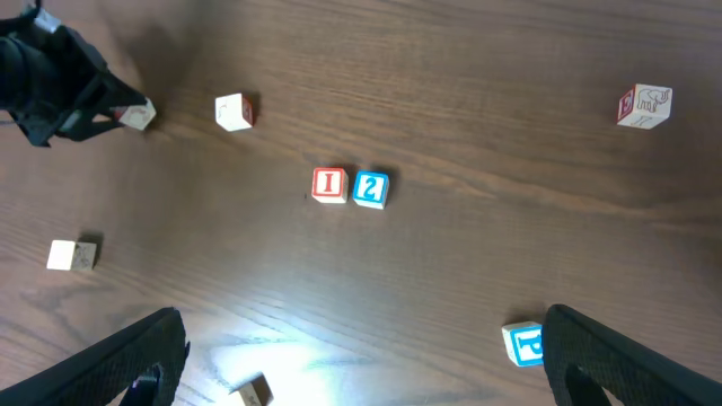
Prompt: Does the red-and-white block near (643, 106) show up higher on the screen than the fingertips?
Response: Yes.

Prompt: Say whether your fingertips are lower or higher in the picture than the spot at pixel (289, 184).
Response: The fingertips are lower in the picture.

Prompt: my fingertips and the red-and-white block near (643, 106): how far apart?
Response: My estimate: 0.376m.

